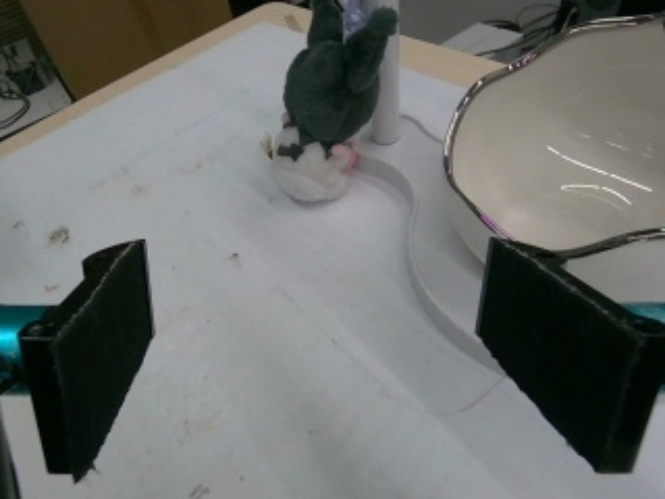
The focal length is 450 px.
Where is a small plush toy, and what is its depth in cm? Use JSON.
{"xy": [331, 90], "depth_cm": 26.2}
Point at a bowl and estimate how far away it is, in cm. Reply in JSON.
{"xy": [578, 136], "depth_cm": 23.9}
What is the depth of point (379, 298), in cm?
26.0
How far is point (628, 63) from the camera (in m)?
0.21
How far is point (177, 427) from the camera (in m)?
0.23
